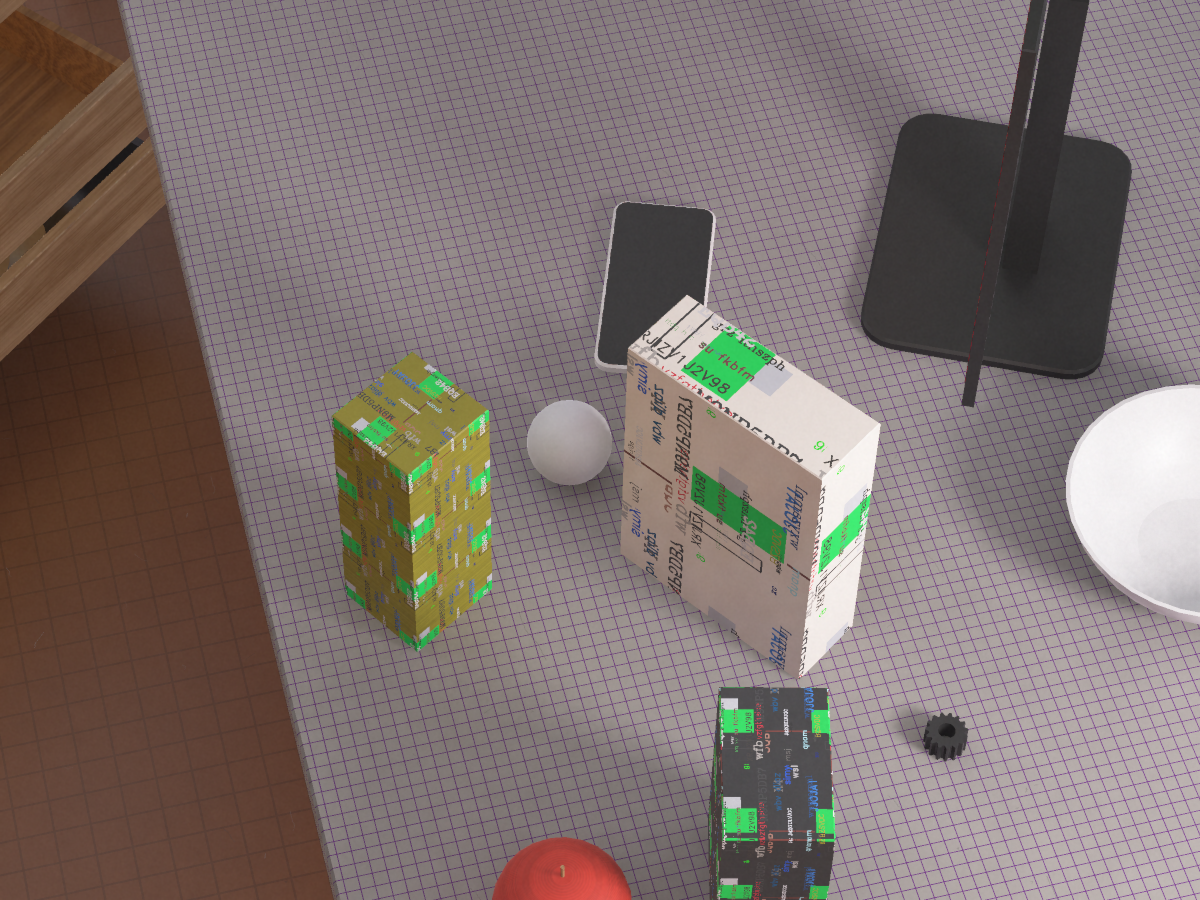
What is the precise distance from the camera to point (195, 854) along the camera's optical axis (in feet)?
8.972

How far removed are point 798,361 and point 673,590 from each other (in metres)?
0.213

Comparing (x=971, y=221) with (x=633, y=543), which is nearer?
(x=633, y=543)

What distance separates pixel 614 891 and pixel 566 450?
341 mm

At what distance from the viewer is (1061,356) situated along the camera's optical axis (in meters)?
2.274

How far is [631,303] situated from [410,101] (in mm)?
253

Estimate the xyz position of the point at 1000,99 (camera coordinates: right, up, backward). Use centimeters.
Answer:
(29.5, 25.8, -243.0)

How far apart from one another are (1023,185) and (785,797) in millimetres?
551

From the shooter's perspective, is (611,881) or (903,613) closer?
(611,881)

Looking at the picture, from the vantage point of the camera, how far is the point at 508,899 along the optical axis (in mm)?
1952

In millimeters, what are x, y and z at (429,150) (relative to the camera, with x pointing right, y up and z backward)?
(-124, 217, -2391)

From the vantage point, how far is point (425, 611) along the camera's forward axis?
2105 millimetres

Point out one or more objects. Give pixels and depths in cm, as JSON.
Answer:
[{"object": "gear", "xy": [942, 743], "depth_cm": 208.0}, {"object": "box", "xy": [771, 795], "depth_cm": 189.3}]

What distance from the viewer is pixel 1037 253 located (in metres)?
2.300

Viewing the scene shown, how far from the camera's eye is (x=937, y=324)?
2289 millimetres

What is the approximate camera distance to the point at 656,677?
83.60 inches

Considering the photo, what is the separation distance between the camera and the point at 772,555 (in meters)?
2.044

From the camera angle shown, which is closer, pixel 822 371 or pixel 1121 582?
pixel 1121 582
